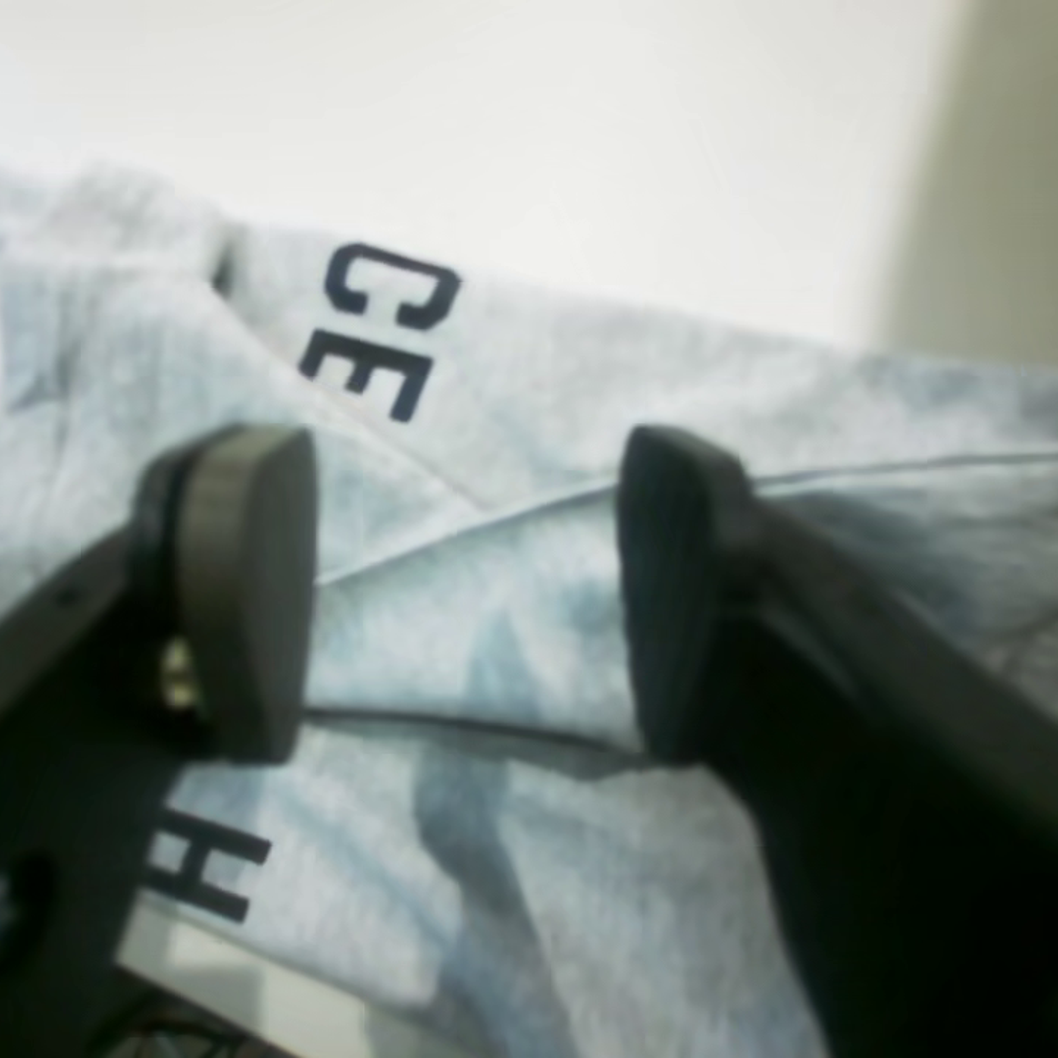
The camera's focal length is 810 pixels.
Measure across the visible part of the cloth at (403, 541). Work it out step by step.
True size ≈ 17.7 cm
Edge pixels: (322, 977), (455, 267)
Size in pixels = sqrt((455 - 322)^2 + (977 - 267)^2) = 722 px
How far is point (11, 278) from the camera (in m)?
0.220
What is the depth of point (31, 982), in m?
0.069
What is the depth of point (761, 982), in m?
0.171
